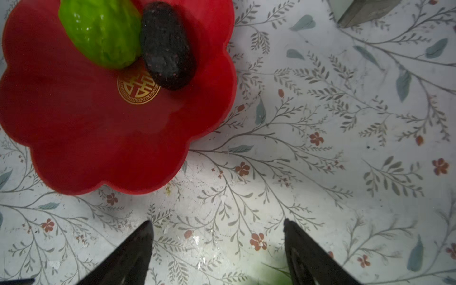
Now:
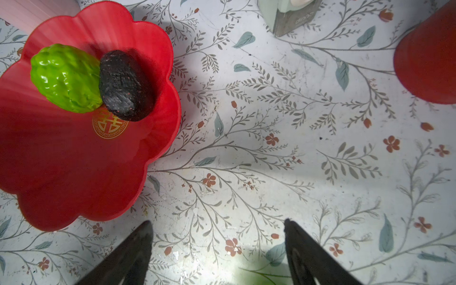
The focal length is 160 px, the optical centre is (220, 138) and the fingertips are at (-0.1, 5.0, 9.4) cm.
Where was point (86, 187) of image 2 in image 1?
[105, 153]
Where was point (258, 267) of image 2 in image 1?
[282, 265]
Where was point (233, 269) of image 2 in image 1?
[255, 263]
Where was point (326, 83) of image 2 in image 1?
[384, 90]
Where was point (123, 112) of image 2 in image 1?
[165, 77]
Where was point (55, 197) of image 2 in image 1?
[71, 158]
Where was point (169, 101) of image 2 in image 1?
[218, 75]
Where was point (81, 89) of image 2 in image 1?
[117, 40]
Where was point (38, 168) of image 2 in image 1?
[52, 122]
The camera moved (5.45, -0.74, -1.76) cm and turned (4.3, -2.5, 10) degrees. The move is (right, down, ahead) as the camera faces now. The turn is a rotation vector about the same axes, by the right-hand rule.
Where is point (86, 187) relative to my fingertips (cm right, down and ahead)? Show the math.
Same point in image 1: (105, 153)
Lens distortion: small
Without the rotation = (105, 153) rotated by (-4.3, 2.5, -10) degrees = (119, 183)
Disparity in x = 119 − 86 = 33 px
Pixels from centre = 119 − 220 = -101 px
Depth = (focal length × move right − pixels from centre × move ahead) / disparity = (160 × 5.45 − (-101) × (-1.76)) / 33 = (872 − 177.76) / 33 = 694.24 / 33 = 21.0 cm
Right of the camera ≈ -17.6 cm
Down from the camera ≈ 6.1 cm
From the fingertips = (right, down, depth) − fingertips = (-17.6, 6.1, 21.0) − (-0.1, 5.0, 9.4) = (-17.5, 1.1, 11.6) cm
Between the fingers? no
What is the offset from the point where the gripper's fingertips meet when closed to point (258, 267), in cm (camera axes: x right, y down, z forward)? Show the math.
Same point in image 1: (282, 265)
Lens distortion: small
Without the rotation = (282, 265) rotated by (-4.3, 2.5, -10) degrees = (319, 274)
Disparity in x = 319 − 258 = 61 px
Pixels from centre = 319 − 220 = 99 px
Depth = (focal length × move right − pixels from centre × move ahead) / disparity = (160 × 5.45 − 99 × (-1.76)) / 61 = (872 − (-174.24)) / 61 = 1046.24 / 61 = 17.2 cm
Right of the camera ≈ 4.2 cm
Down from the camera ≈ 13.0 cm
From the fingertips = (right, down, depth) − fingertips = (4.2, 13.0, 17.2) − (-0.1, 5.0, 9.4) = (4.3, 8.0, 7.8) cm
Between the fingers? no
